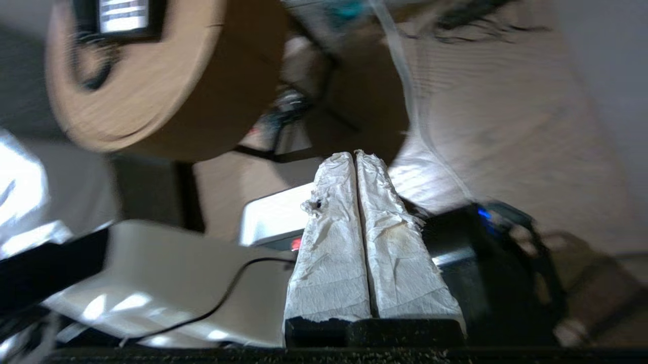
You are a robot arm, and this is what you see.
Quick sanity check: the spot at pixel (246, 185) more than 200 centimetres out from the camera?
No.

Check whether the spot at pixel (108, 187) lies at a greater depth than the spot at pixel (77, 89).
Yes.

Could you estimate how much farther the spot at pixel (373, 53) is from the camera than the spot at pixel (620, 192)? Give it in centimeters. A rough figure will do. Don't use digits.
Thirty centimetres.

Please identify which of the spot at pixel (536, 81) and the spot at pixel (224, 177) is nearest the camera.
The spot at pixel (536, 81).

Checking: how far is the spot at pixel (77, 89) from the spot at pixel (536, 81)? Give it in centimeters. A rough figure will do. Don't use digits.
Ninety-four centimetres.

